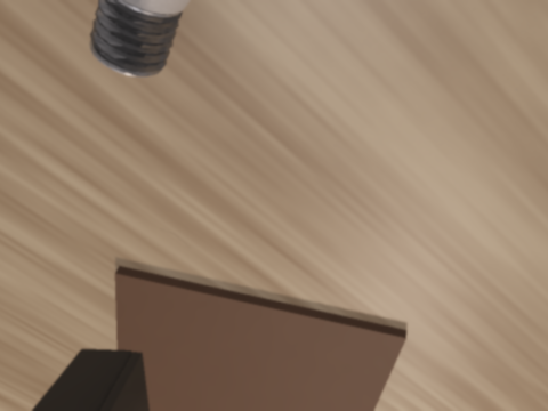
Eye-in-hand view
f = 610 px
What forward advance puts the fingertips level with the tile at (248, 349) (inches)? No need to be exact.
About 3 inches.

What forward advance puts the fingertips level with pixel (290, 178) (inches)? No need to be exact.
About 2 inches.

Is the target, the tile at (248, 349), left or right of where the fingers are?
Left.

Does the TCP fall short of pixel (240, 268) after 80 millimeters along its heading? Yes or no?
no

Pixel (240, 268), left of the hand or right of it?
Going by the photo, left.

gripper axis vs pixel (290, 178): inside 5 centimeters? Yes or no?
yes

